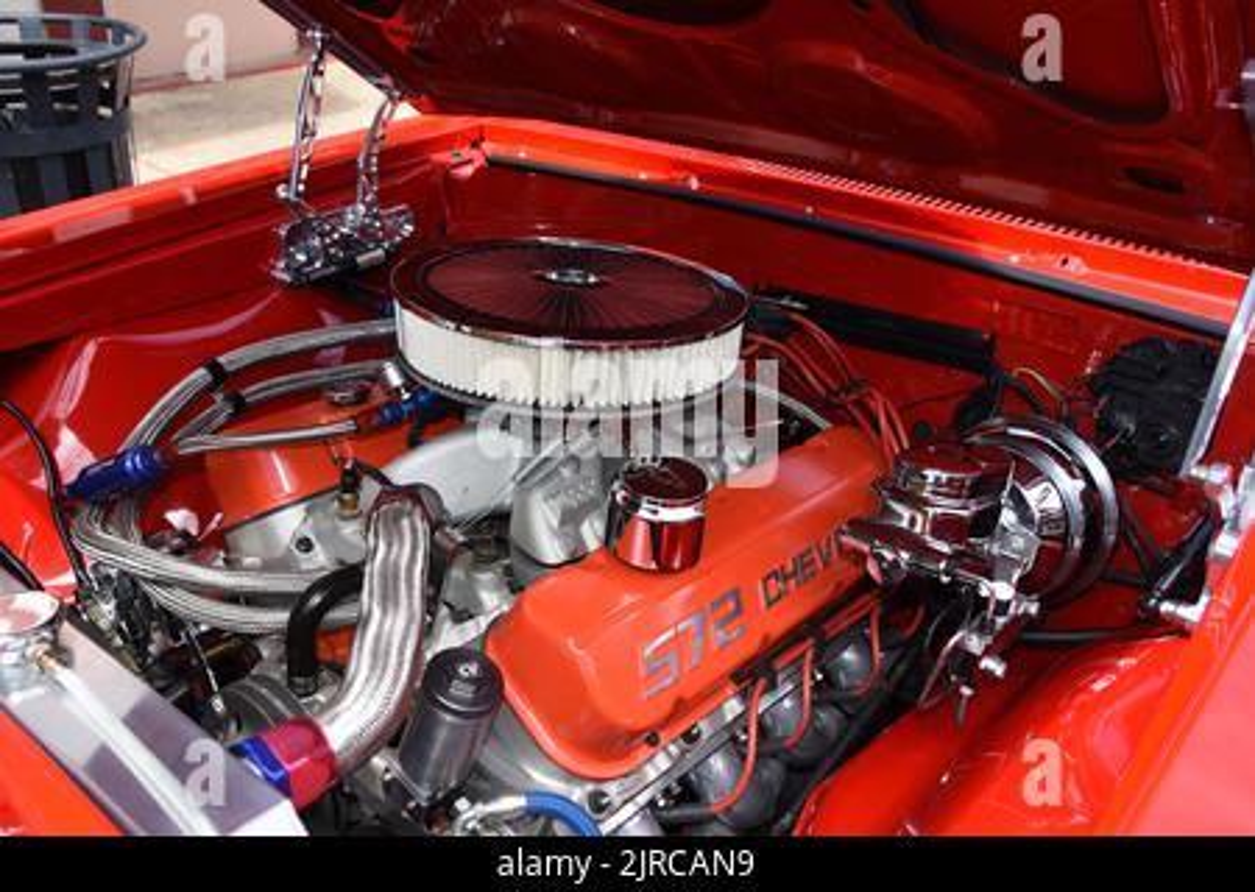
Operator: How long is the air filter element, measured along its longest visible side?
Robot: 1.1 ft
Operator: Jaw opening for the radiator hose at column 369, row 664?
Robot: 0.2 ft
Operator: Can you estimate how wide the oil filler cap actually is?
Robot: 0.3 ft
